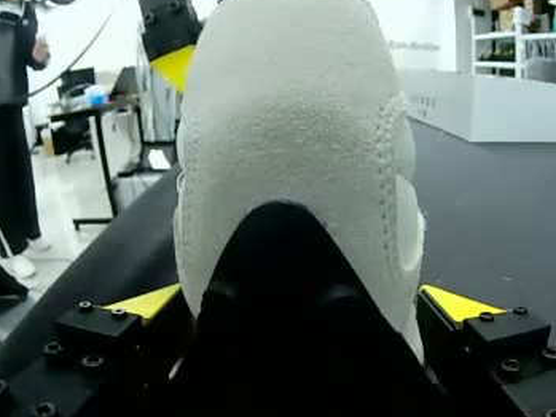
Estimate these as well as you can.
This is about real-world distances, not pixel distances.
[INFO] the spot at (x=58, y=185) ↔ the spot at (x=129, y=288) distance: 3454 mm.
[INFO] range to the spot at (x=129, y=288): 161 mm.
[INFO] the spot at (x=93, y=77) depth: 3873 mm.
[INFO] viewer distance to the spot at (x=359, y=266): 75 mm.
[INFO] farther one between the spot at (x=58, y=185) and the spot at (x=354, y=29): The spot at (x=58, y=185).
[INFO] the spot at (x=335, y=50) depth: 75 mm.
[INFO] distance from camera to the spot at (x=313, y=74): 73 mm.
